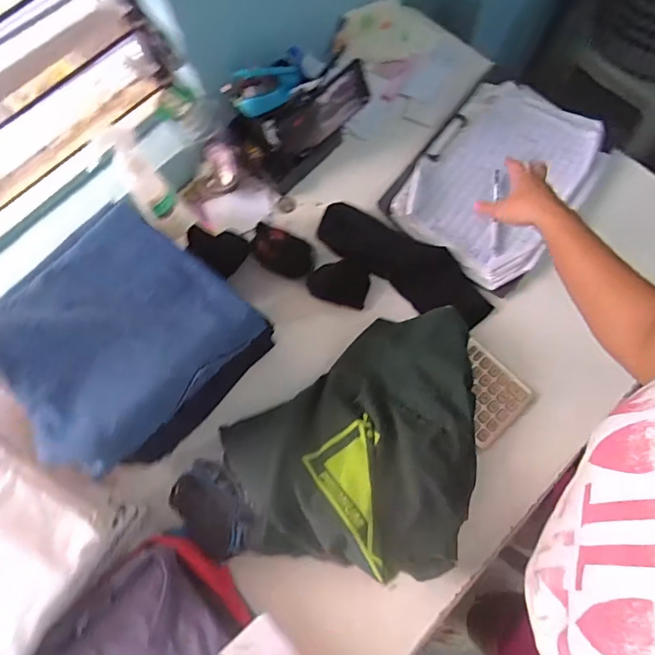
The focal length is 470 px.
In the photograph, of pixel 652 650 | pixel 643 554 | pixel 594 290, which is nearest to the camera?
pixel 652 650

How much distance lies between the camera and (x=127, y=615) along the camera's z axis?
52.2 centimetres

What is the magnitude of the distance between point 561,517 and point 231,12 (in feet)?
3.058

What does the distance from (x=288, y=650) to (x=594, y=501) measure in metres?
0.249

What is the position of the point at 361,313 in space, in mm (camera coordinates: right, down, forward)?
(49, -21, 686)

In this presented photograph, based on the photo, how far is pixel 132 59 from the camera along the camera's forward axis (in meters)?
0.657

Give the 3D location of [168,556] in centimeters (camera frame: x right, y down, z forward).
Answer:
(-18.3, 26.4, 54.4)

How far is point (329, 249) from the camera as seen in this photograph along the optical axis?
2.278ft

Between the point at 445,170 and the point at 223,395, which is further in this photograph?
the point at 445,170

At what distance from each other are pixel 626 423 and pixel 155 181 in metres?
0.575

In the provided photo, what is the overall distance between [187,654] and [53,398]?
0.312 meters

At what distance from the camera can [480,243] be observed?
70.1 cm

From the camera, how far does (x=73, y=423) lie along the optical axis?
500 millimetres

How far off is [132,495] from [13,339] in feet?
0.800

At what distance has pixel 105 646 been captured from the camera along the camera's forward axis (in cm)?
50.8

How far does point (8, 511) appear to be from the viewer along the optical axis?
19.37 inches

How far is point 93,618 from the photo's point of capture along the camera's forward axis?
51.6cm

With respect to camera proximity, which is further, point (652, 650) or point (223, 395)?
point (223, 395)

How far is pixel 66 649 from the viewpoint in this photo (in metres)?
0.502

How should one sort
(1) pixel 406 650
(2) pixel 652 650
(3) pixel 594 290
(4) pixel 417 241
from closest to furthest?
(2) pixel 652 650 < (3) pixel 594 290 < (1) pixel 406 650 < (4) pixel 417 241

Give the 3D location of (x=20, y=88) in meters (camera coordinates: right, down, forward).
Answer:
(-0.412, -0.320, 0.633)

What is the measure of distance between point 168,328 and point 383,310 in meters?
0.299
